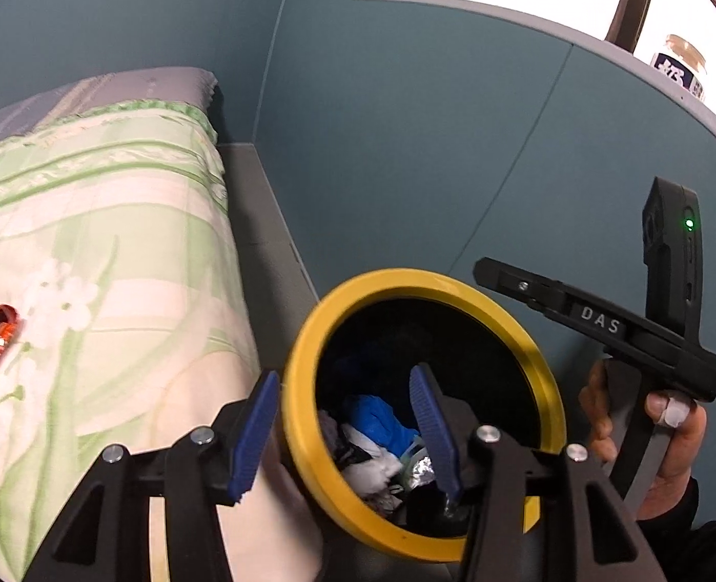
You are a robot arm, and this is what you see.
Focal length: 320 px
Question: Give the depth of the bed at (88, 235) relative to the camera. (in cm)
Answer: The camera is 24.4 cm from the bed at (88, 235).

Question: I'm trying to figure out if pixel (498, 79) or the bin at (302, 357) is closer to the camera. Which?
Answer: The bin at (302, 357) is closest.

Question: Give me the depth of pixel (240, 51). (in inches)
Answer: Maybe 44.6 in.

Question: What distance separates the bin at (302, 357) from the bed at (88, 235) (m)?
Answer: About 0.276 m.

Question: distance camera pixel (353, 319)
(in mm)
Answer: Around 294 mm.

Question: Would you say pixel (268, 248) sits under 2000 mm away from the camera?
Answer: yep

